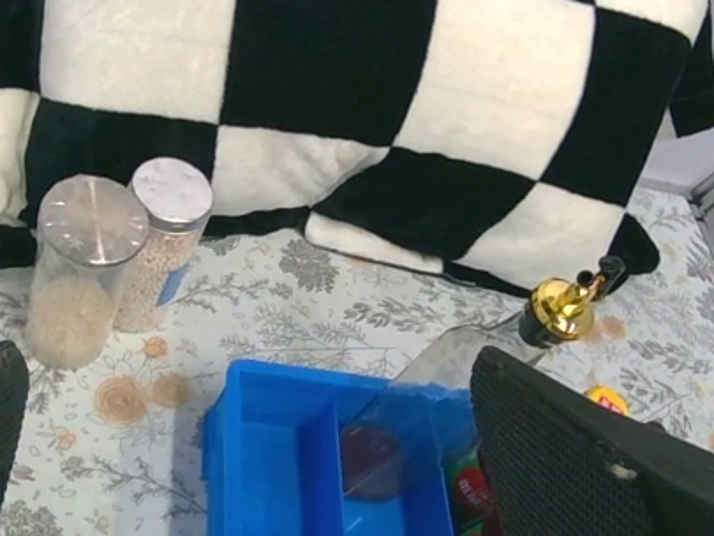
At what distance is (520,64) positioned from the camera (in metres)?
0.633

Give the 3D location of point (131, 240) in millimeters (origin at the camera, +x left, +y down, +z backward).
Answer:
(142, -17, -463)

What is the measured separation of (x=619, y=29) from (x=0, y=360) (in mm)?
656

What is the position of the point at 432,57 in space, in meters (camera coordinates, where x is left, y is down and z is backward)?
(-0.057, -0.164, -0.602)

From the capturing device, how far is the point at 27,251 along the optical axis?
1.890ft

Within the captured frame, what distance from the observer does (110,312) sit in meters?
0.517

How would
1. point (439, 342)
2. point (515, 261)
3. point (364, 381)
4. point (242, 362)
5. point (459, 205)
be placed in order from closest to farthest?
point (439, 342) → point (242, 362) → point (364, 381) → point (459, 205) → point (515, 261)

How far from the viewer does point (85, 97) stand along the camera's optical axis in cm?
54.1

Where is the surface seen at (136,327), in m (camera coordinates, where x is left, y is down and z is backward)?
(0.177, 0.047, -0.591)

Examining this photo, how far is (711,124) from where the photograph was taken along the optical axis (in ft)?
2.761

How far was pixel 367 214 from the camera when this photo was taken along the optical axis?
71.6cm

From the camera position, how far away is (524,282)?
2.575 ft

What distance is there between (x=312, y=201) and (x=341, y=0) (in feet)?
0.619

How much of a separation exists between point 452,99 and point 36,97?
0.327m

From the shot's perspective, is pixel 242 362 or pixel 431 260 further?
pixel 431 260

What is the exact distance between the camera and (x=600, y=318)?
2.787ft

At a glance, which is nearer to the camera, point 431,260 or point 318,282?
point 318,282

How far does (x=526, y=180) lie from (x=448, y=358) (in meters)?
0.271

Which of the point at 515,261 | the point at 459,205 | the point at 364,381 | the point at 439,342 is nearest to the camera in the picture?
the point at 439,342

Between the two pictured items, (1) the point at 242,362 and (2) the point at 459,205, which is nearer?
(1) the point at 242,362

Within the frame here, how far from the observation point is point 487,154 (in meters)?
0.657

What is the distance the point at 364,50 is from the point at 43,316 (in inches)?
12.14
